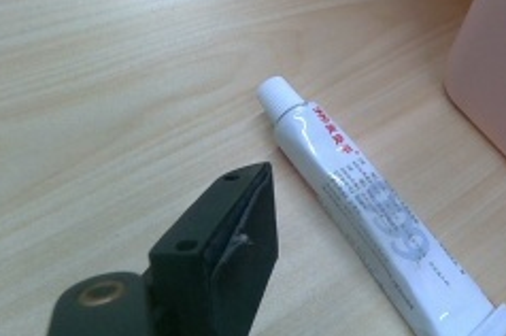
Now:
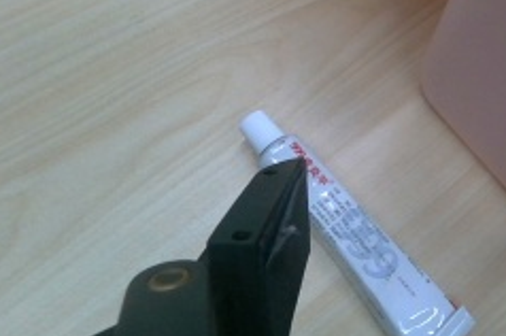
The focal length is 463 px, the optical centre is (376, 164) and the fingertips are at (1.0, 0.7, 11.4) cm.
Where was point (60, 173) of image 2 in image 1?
[45, 124]
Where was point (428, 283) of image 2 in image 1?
[463, 275]
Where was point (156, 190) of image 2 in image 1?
[153, 152]
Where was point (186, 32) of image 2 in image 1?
[205, 14]
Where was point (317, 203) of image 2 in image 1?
[341, 170]
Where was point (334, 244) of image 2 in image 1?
[358, 215]
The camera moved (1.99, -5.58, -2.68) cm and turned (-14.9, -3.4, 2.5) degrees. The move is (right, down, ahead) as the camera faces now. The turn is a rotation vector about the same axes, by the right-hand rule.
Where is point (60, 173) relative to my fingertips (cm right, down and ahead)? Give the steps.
In image 1: (45, 124)
Lens distortion: small
Without the rotation = (45, 124) rotated by (14.9, 3.4, -2.5) degrees = (65, 16)
Shift in y = 16 − 173 = -157 px
Pixels from centre = 16 − 164 = -148 px
Depth = (focal length × move down − pixels from centre × move ahead) ÷ shift = (463 × (-5.58) − (-148) × (-2.68)) ÷ (-157) = (-2583.54 − 396.64) ÷ (-157) = -2980.18 ÷ (-157) = 19.0 cm
Right of the camera = (x − centre x) × depth ÷ focal length = (60 − 376) × 19.0 ÷ 463 = -13.0 cm
Down from the camera = (y − centre y) × depth ÷ focal length = (173 − 164) × 19.0 ÷ 463 = 0.4 cm
From the fingertips = (right, down, depth) − fingertips = (-13.0, 0.4, 19.0) − (1.0, 0.7, 11.4) = (-14.0, -0.3, 7.6) cm
Would the fingertips close on that exact spot? no
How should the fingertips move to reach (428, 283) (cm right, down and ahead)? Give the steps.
In image 1: (463, 275)
Lens distortion: small
Without the rotation = (463, 275) rotated by (14.9, 3.4, -2.5) degrees = (491, 149)
Shift in y = 149 − 283 = -134 px
Pixels from centre = 149 − 164 = -15 px
Depth = (focal length × move down − pixels from centre × move ahead) ÷ shift = (463 × (-5.58) − (-15) × (-2.68)) ÷ (-134) = (-2583.54 − 40.2) ÷ (-134) = -2623.74 ÷ (-134) = 19.6 cm
Right of the camera = (x − centre x) × depth ÷ focal length = (428 − 376) × 19.6 ÷ 463 = 2.2 cm
Down from the camera = (y − centre y) × depth ÷ focal length = (283 − 164) × 19.6 ÷ 463 = 5.0 cm
From the fingertips = (right, down, depth) − fingertips = (2.2, 5.0, 19.6) − (1.0, 0.7, 11.4) = (1.2, 4.3, 8.2) cm
Would the fingertips close on that exact spot? no
